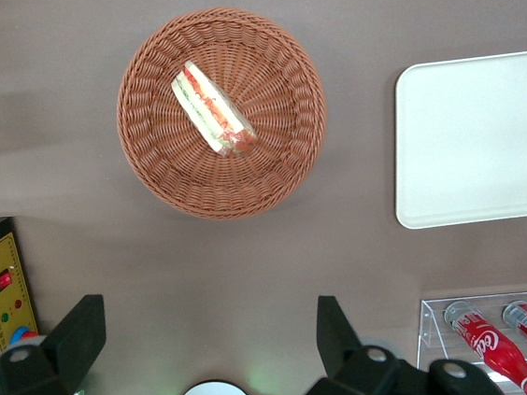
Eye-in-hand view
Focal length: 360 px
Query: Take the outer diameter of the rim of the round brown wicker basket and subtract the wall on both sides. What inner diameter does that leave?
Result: 27.4 centimeters
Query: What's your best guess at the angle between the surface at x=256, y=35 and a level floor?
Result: 68°
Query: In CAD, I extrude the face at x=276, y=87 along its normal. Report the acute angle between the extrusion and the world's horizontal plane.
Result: 86°
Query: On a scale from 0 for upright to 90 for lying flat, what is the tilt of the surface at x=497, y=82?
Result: 90°
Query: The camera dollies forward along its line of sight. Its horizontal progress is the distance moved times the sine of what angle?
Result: 18°
